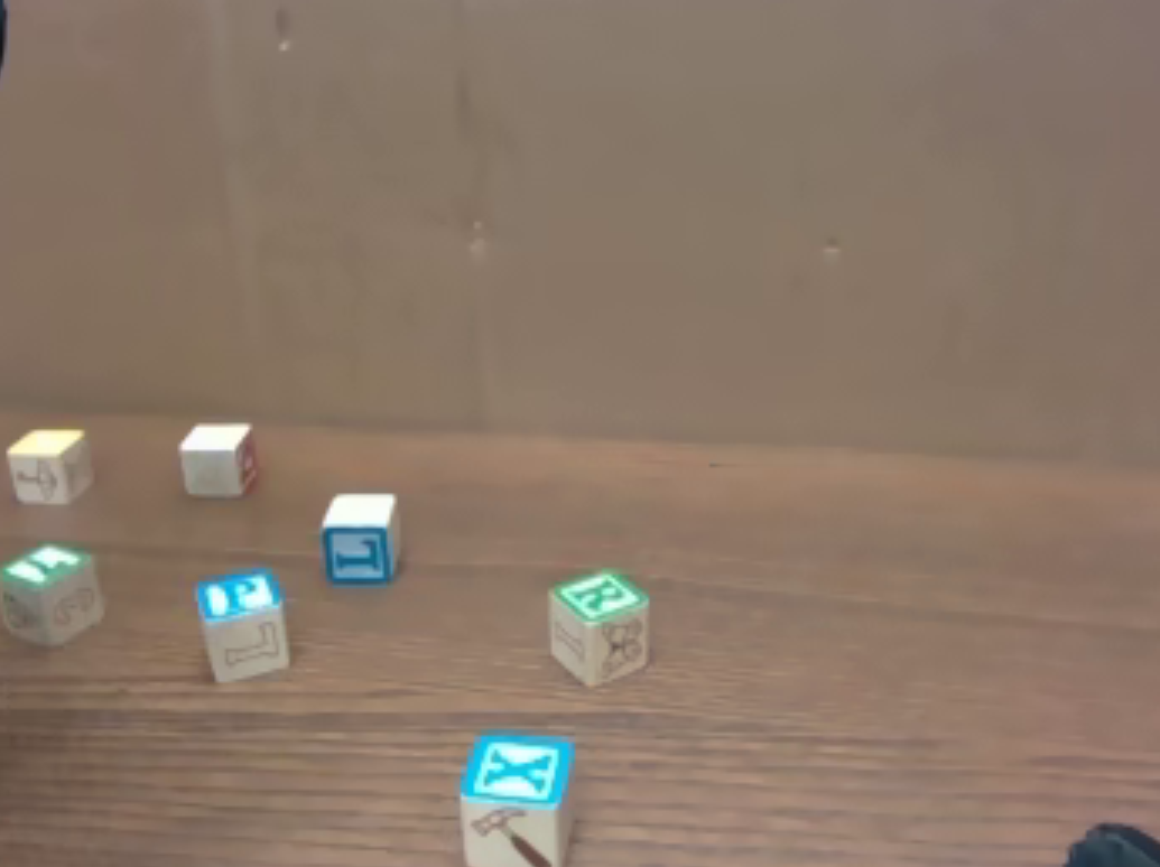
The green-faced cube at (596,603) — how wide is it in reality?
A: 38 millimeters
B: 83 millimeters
A: 38 millimeters
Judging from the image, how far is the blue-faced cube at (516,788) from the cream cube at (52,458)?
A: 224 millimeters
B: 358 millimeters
B: 358 millimeters
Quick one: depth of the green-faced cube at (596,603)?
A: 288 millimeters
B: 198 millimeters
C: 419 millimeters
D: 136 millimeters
C: 419 millimeters
